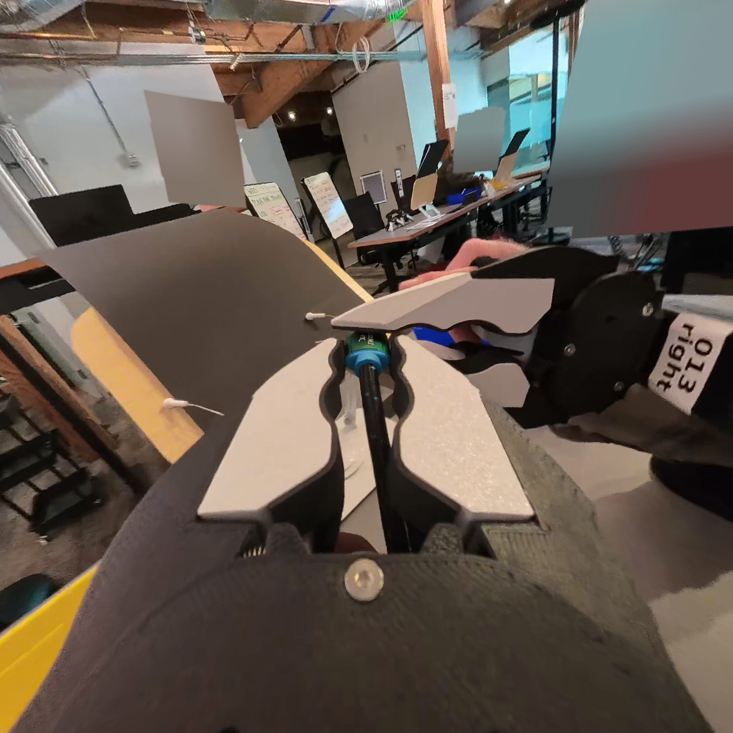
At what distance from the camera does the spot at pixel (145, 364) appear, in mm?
Approximately 321 mm
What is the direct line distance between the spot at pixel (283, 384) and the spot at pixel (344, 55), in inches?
Approximately 246.2 in
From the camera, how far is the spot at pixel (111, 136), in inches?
Approximately 129.2 in
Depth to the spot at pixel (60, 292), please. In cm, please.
Approximately 114.5 cm
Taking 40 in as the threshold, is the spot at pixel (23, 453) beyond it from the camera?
Yes
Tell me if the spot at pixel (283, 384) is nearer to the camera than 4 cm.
No
